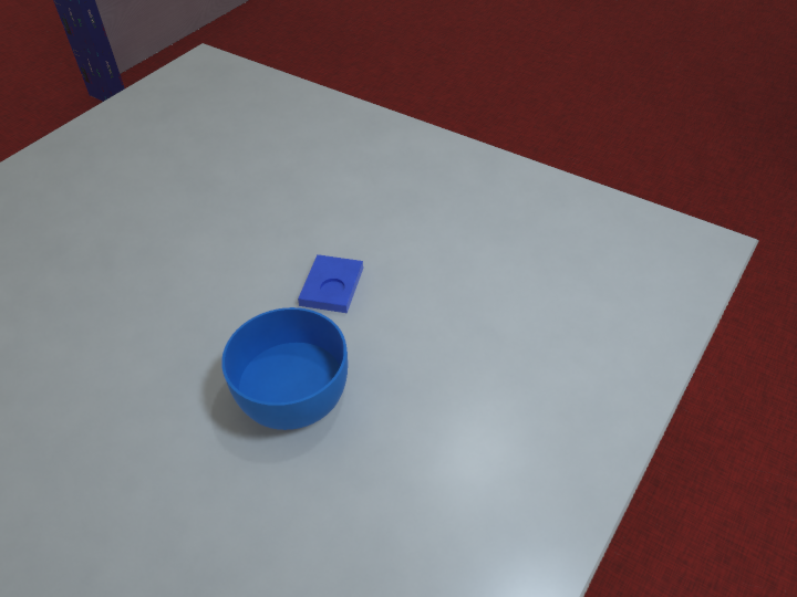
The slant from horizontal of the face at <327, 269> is 0°.
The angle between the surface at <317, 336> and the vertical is 10°.
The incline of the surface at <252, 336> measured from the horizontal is 86°.
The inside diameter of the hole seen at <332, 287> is 1.0 inches.
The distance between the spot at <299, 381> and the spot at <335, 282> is 4.8 inches.
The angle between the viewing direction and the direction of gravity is 43°.
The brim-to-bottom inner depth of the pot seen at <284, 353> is 1.6 inches.
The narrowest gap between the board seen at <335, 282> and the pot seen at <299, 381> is 1.7 inches.
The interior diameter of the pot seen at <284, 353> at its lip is 3.9 inches.
